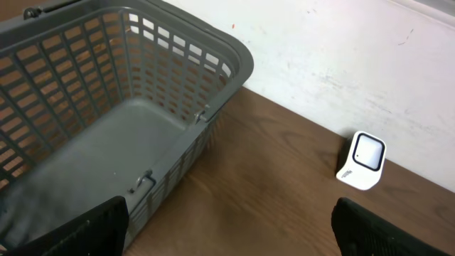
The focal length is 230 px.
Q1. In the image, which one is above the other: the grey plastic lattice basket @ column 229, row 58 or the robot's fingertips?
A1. the grey plastic lattice basket @ column 229, row 58

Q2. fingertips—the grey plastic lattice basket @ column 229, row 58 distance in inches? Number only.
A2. 12.5

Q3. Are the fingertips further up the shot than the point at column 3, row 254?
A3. yes

